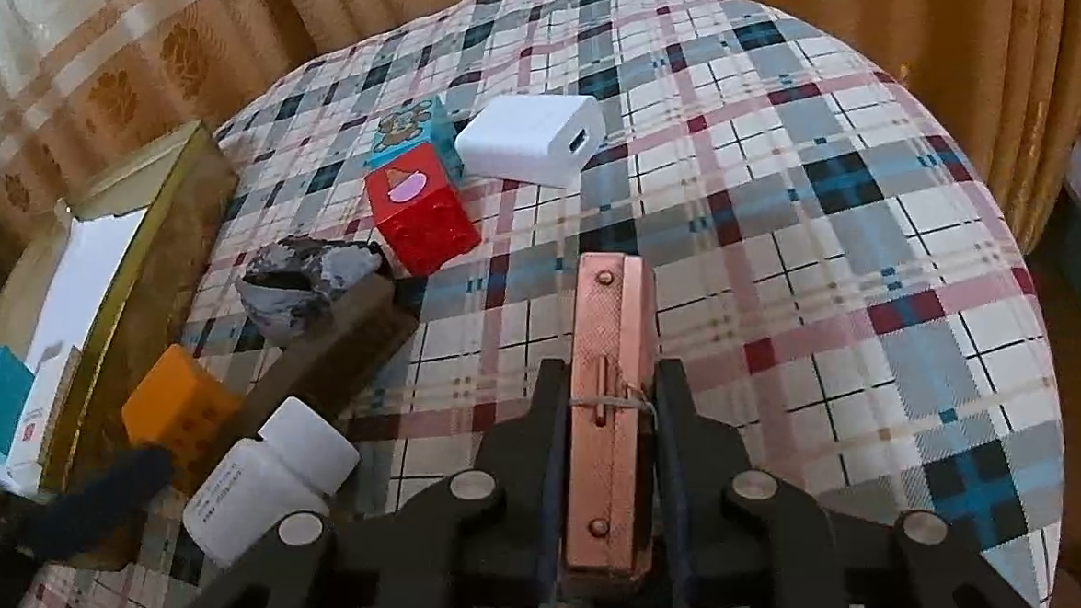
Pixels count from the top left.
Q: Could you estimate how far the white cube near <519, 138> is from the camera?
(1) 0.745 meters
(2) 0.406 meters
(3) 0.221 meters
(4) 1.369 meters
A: (3)
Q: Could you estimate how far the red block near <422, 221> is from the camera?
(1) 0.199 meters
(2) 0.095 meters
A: (1)
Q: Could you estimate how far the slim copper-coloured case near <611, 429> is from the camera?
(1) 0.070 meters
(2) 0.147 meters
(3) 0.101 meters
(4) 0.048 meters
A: (3)
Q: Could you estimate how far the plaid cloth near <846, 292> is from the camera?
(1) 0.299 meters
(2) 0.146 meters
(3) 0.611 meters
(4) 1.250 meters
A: (2)
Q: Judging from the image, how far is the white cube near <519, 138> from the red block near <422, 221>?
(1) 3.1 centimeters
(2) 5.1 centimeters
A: (2)
